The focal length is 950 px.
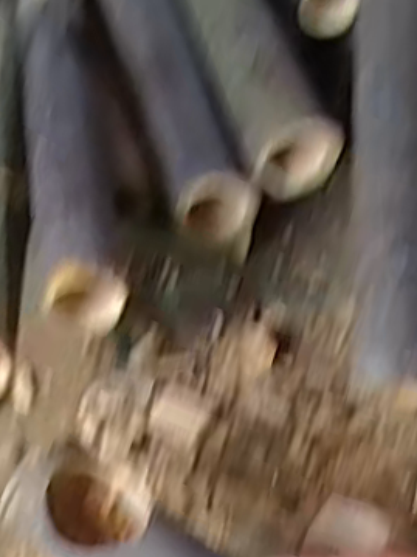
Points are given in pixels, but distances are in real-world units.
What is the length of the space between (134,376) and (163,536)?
0.228 m

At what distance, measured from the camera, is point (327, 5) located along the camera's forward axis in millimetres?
945

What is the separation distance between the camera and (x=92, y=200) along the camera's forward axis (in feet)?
2.377

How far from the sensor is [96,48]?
895 mm

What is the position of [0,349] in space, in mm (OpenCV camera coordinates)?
(-143, 50, 666)

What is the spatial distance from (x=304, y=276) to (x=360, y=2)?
0.878 ft

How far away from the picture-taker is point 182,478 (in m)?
0.720

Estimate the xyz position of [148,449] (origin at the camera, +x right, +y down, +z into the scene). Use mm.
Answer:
(-47, 133, 740)

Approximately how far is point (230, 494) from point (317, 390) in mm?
133

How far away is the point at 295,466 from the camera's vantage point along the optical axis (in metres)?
0.736

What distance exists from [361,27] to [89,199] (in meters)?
0.357

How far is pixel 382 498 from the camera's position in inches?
27.81

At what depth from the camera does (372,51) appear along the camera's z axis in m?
0.916

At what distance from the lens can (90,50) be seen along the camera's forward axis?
0.890 metres

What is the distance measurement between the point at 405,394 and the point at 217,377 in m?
0.158

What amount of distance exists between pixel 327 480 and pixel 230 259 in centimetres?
24.5

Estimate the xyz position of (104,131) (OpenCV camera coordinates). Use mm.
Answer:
(-88, -125, 828)

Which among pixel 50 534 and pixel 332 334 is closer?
pixel 50 534

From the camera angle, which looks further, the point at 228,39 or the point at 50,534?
the point at 228,39

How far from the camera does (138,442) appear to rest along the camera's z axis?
0.746m
